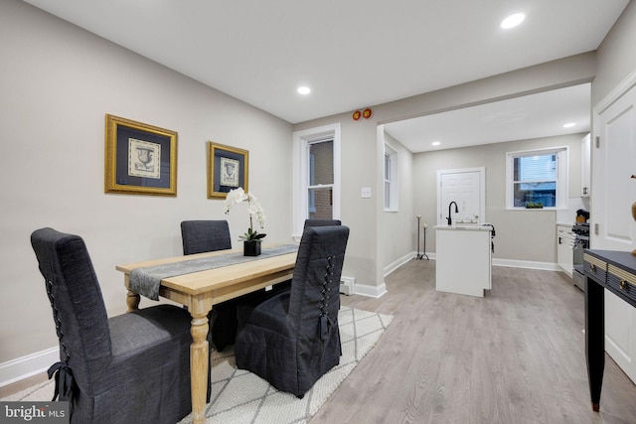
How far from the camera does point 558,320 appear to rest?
2.62 meters

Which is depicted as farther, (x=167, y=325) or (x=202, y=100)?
(x=202, y=100)

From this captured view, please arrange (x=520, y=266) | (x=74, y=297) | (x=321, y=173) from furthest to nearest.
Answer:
(x=520, y=266) > (x=321, y=173) > (x=74, y=297)

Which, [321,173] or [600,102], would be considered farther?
[321,173]

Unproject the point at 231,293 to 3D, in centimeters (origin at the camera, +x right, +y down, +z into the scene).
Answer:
(-49, 46, 147)

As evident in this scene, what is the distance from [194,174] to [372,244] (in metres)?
2.30

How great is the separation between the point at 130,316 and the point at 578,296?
4809 millimetres

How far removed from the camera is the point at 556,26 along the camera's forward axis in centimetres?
192

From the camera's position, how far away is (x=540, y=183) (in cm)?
503

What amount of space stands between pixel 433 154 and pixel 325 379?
5569 millimetres

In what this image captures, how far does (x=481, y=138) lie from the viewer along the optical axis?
16.4 ft

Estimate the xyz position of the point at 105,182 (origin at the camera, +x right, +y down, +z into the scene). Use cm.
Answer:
(-169, -24, 208)

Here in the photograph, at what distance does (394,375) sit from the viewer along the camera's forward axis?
1769 millimetres

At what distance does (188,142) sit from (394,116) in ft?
7.86

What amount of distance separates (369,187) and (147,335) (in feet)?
9.26

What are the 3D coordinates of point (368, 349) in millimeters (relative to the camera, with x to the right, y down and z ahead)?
(406, 1109, 2104)

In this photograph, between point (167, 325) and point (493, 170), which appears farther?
point (493, 170)

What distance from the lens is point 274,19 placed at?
1.89m

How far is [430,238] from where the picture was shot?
20.0ft

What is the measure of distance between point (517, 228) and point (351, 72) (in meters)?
4.68

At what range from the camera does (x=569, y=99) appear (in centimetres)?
325

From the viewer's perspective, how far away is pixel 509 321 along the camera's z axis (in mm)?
2621

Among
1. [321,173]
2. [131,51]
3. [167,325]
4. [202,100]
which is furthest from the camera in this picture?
[321,173]
